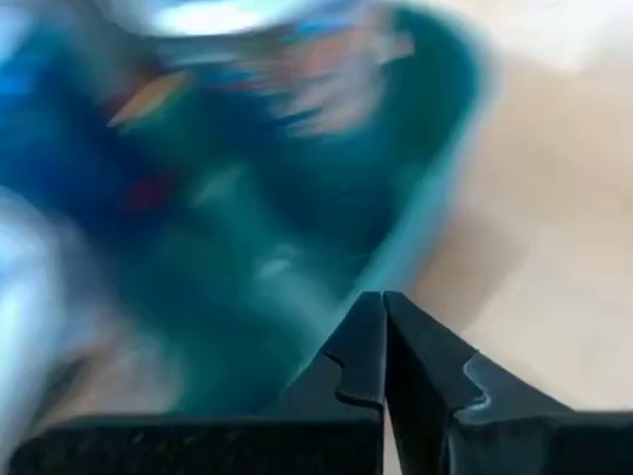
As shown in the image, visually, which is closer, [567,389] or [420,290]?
[567,389]

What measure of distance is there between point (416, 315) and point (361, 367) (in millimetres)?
26

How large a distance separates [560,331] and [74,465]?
7.00 inches

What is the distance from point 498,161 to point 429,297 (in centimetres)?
7.4

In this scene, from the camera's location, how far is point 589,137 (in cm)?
20.6

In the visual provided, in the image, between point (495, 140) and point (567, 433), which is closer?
point (567, 433)

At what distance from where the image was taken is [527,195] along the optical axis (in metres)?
0.202

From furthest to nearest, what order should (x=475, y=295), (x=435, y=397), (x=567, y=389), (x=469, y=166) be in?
1. (x=469, y=166)
2. (x=475, y=295)
3. (x=567, y=389)
4. (x=435, y=397)

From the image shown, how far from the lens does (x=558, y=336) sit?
0.567 feet

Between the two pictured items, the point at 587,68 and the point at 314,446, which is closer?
the point at 314,446

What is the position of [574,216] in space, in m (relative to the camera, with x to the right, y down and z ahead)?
(0.110, -0.009, 0.192)

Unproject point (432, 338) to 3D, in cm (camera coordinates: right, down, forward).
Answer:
(2.0, 1.7, 7.8)

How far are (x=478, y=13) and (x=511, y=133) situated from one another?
3.43 inches

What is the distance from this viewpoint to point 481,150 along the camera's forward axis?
218 millimetres

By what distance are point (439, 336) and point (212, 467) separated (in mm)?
53

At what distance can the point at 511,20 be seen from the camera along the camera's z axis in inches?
9.80

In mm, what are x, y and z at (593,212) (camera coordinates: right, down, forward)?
(118, -11, 190)

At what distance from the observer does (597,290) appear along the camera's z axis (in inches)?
6.94

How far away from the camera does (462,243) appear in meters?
0.199

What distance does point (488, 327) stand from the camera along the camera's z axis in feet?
0.594

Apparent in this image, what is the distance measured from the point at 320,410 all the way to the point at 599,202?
18.4 cm

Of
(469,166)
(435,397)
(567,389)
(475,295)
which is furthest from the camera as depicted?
(469,166)

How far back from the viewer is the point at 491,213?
202mm
